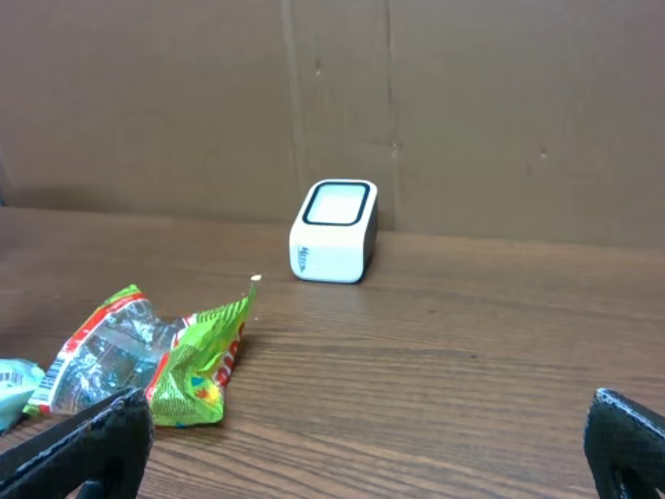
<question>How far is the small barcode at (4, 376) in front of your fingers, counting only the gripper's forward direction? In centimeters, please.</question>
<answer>It's 19.9 centimeters.</answer>
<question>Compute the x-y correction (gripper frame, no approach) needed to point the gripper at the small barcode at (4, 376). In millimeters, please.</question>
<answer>Aligning the claw with the small barcode at (4, 376) in gripper coordinates takes 282 millimeters to the left and 163 millimeters down.</answer>
